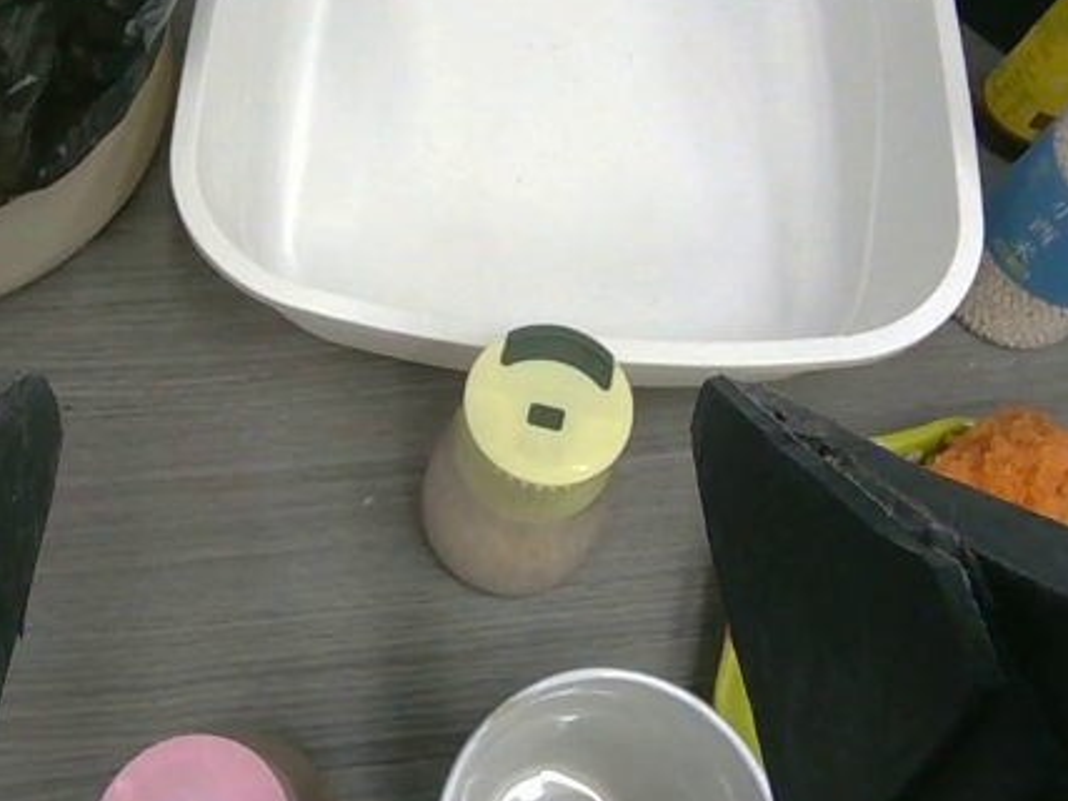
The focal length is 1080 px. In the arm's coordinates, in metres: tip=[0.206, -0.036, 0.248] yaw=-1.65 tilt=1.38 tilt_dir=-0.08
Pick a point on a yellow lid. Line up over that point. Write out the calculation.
Yellow lid: at (549, 394)
Going straight down, the gripper lands at: (380, 675)
Offset right in the picture ≈ 0.045 m
Offset up in the picture ≈ 0.057 m
Picture right, in the arm's axes = (cos(yaw), sin(yaw)) = (cos(-1.65), sin(-1.65)) = (-0.079, -0.997)
Picture up, in the arm's axes = (-sin(yaw), cos(yaw)) = (0.997, -0.079)
Move = offset right × picture right + offset up × picture up = 0.045 × (-0.079, -0.997) + 0.057 × (0.997, -0.079) = (0.053, -0.049) m
Goal = tip + move = (0.206, -0.036) + (0.053, -0.049) = (0.259, -0.085) m
Distance to move = √(0.053² + (-0.049)²) = 0.072 m
Lined up to begin with (within 0.02 m)? 0.072 ≥ 0.02, so no
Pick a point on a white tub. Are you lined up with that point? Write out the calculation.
White tub: at (571, 101)
Going straight down, the gripper lands at: (380, 675)
Offset right in the picture ≈ 0.081 m
Offset up in the picture ≈ 0.235 m
Picture right, in the arm's axes = (cos(yaw), sin(yaw)) = (cos(-1.65), sin(-1.65)) = (-0.079, -0.997)
Picture up, in the arm's axes = (-sin(yaw), cos(yaw)) = (0.997, -0.079)
Move = offset right × picture right + offset up × picture up = 0.081 × (-0.079, -0.997) + 0.235 × (0.997, -0.079) = (0.228, -0.099) m
Goal = tip + move = (0.206, -0.036) + (0.228, -0.099) = (0.434, -0.135) m
Distance to move = √(0.228² + (-0.099)²) = 0.249 m
Lined up (within 0.02 m)? 0.249 ≥ 0.02, so no
